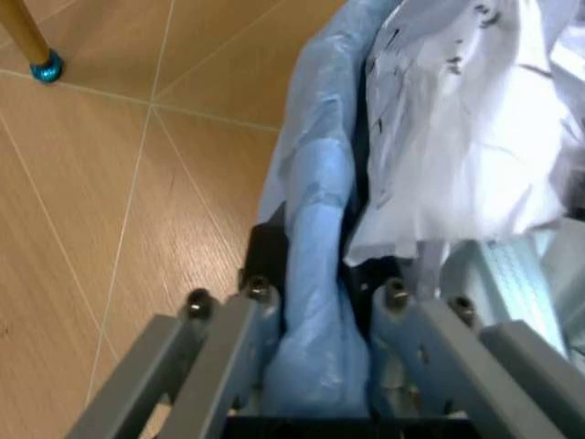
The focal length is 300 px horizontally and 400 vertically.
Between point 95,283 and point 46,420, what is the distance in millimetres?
102

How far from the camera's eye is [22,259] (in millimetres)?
303

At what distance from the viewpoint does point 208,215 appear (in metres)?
0.33

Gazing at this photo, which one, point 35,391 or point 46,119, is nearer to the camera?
point 35,391

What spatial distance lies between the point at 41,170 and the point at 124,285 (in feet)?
0.44

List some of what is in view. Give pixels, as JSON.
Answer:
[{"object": "papers", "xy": [457, 137]}]

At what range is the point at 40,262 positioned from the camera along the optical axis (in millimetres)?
304

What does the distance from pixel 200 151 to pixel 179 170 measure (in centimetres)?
2.8

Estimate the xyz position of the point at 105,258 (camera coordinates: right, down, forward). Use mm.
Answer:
(-194, 29, 310)

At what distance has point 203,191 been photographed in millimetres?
330

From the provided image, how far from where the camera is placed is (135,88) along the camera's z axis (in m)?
0.34

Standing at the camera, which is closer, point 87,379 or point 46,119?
point 87,379

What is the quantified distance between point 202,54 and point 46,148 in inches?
7.44

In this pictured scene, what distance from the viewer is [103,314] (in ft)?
0.99

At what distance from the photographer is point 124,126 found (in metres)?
0.34

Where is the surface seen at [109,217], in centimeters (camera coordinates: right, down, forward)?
(-19.5, -0.3, 31.7)

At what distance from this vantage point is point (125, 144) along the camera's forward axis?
0.33 metres
